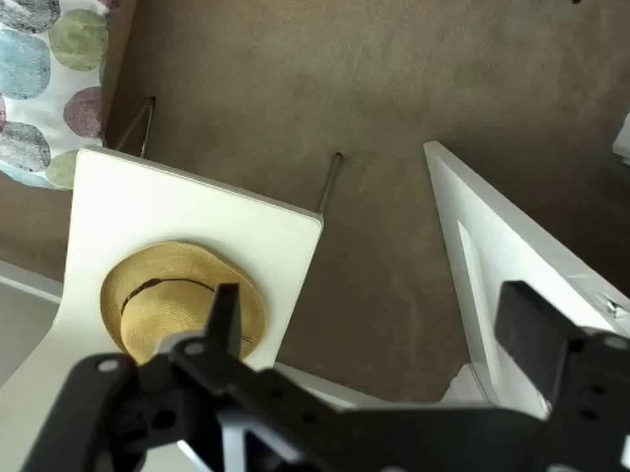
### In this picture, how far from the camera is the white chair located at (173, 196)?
around 31.3 inches

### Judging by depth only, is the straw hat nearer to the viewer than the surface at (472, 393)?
yep

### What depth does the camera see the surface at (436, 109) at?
around 46.6 inches

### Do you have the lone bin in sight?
nope

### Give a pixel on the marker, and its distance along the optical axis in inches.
not in frame

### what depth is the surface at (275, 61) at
around 44.9 inches

